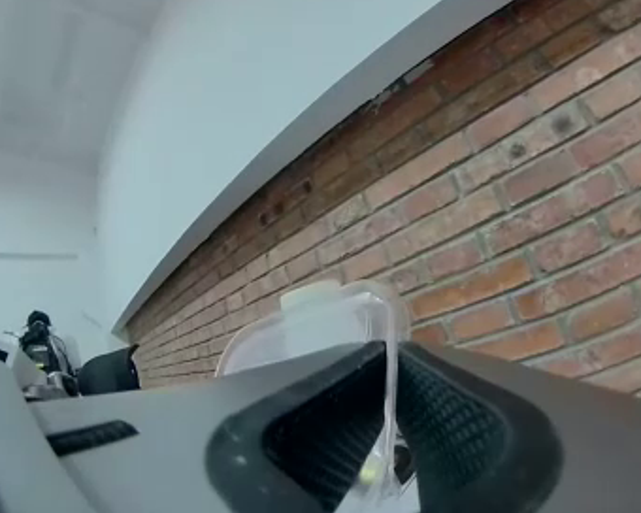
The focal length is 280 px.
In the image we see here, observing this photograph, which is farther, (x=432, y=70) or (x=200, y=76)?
(x=200, y=76)

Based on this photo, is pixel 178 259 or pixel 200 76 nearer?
pixel 200 76

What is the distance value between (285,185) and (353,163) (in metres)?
0.23

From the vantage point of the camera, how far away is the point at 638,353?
0.26 m

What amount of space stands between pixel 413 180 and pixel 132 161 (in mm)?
1371

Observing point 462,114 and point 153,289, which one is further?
point 153,289

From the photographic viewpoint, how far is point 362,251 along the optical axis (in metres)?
0.59

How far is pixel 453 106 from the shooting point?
1.397ft

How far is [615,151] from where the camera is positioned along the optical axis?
0.25 m

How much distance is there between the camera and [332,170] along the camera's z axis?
2.085 ft

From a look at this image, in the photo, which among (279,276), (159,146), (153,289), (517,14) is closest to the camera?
(517,14)

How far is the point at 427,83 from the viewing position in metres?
0.45

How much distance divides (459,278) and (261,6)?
0.81 meters

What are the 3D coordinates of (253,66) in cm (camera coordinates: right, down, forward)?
(-18.1, -44.2, 60.2)

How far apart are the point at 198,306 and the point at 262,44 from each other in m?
0.99

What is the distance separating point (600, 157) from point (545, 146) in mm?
88

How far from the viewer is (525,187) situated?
361 mm

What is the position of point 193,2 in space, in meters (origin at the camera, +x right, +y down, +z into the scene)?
(-0.555, -0.931, 0.839)

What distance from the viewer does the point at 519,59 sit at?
329 millimetres

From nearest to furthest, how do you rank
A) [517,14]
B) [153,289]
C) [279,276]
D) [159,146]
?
[517,14] → [279,276] → [159,146] → [153,289]

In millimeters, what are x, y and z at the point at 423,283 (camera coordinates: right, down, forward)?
(186, 54, 503)

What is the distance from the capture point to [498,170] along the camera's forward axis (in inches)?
15.23

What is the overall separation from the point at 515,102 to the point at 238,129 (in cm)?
59.7
